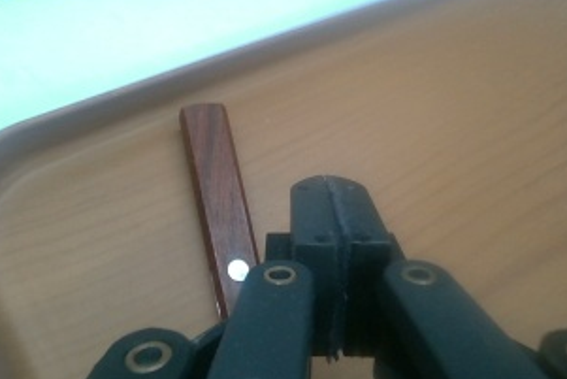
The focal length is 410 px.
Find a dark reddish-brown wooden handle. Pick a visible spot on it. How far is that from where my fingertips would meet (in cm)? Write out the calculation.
Where the fingertips would meet: pixel (319, 229), depth ≈ 11.2 cm
Dark reddish-brown wooden handle: pixel (219, 200), depth ≈ 13.0 cm
Forward = object depth - fingertip depth = 13.0 - 11.2 = 1.8 cm
Right of the fingertips ≈ -3.0 cm
Down from the fingertips ≈ -0.8 cm
Total distance = sqrt(forward^2 + right^2 + down^2) = sqrt(1.8^2 + (-3.0)^2 + (-0.8)^2) = 3.6 cm
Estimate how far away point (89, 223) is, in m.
0.13
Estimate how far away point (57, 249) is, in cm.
12.0
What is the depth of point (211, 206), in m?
0.13
